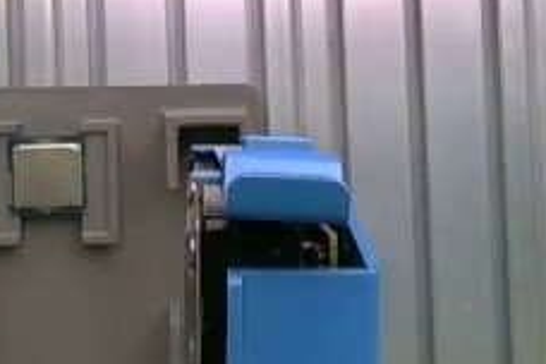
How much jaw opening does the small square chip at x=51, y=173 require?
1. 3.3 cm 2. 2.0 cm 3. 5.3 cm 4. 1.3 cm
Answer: 1. 3.3 cm
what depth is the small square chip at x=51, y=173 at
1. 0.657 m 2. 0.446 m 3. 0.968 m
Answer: 2. 0.446 m
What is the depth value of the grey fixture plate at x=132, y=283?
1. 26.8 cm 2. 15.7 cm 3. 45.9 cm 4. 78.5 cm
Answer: 3. 45.9 cm
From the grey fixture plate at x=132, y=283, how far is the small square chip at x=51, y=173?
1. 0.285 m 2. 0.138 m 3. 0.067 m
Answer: 3. 0.067 m
